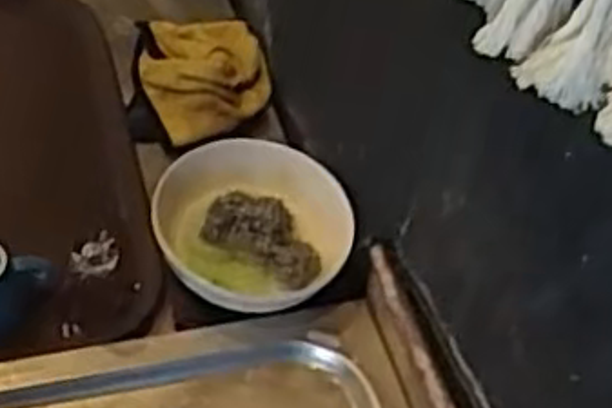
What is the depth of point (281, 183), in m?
0.79
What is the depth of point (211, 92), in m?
0.94
